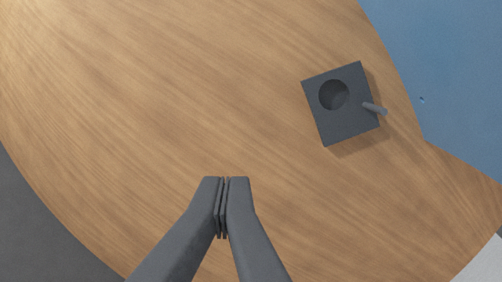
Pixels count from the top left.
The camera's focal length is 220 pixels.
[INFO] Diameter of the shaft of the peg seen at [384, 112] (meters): 0.006 meters
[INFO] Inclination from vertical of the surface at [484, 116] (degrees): 0 degrees
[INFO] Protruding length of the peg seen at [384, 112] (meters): 0.040 meters
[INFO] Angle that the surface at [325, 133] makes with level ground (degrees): 1 degree
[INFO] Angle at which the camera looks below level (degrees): 72 degrees
